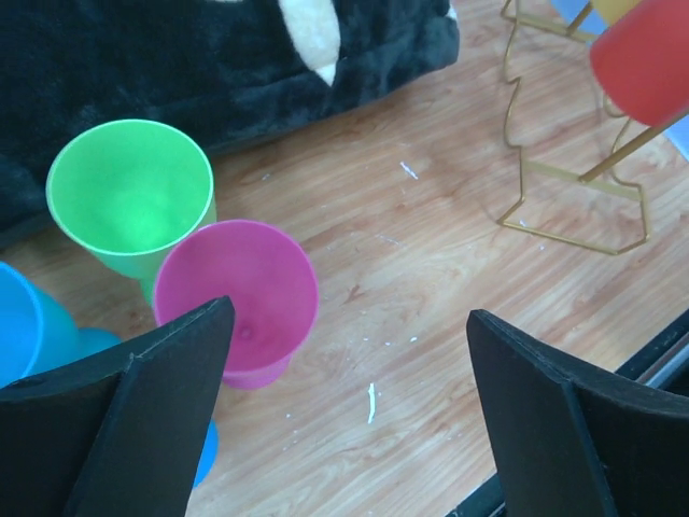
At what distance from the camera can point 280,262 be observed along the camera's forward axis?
256mm

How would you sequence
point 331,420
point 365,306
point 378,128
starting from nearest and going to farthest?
point 331,420 < point 365,306 < point 378,128

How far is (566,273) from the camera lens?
461 mm

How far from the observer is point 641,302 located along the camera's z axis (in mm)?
468

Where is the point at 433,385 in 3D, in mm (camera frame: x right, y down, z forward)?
(76, 113, 388)

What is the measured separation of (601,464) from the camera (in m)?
0.071

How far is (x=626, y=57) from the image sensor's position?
11.09 inches

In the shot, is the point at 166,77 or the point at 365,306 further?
the point at 365,306

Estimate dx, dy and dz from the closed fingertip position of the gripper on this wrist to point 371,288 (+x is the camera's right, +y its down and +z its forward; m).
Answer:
(0.021, 0.007, 0.260)

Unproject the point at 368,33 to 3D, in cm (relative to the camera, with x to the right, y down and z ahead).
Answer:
(1.3, -16.9, 30.9)

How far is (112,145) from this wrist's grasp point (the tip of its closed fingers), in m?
0.189

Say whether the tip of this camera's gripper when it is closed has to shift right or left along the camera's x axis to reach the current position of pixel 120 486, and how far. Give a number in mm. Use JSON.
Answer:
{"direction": "left", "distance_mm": 44}

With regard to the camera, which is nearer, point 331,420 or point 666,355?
point 331,420

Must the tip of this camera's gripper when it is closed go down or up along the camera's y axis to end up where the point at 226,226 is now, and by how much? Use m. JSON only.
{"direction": "up", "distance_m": 0.038}

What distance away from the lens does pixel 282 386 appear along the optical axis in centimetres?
36.2

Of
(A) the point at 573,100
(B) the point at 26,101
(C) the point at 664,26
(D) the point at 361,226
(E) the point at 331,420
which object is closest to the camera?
(B) the point at 26,101

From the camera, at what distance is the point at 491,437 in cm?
12.4

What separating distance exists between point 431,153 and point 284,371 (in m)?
0.290

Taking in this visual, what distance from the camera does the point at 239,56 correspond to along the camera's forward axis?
0.281m

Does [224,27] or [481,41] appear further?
[481,41]

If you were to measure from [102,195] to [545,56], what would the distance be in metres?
0.588

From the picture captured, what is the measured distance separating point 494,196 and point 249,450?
36.3 cm

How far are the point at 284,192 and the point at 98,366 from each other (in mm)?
356

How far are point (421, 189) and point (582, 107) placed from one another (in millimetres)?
286

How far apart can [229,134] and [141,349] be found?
0.245m

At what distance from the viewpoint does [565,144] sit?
530 millimetres

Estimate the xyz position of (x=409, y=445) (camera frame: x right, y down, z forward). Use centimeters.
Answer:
(5.1, 16.0, 36.5)
